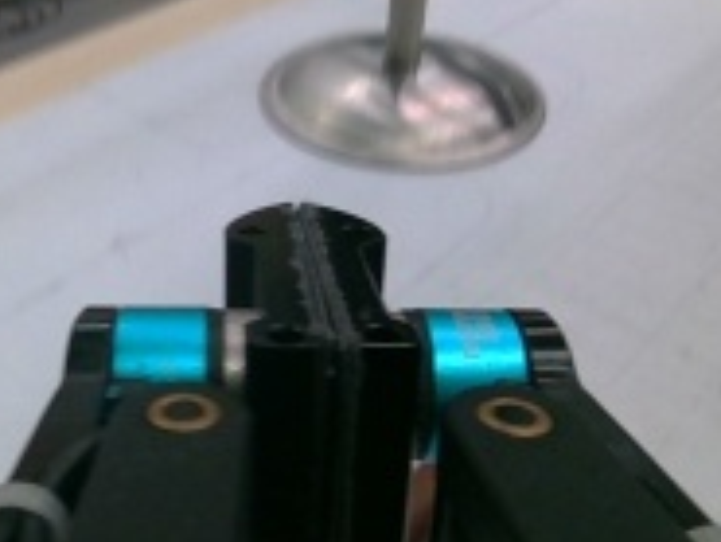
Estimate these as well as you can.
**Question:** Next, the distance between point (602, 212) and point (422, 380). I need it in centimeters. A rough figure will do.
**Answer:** 32

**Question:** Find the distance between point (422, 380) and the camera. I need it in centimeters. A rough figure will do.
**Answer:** 8

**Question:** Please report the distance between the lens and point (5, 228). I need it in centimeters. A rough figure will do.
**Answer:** 35

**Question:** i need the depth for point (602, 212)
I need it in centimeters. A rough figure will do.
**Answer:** 39

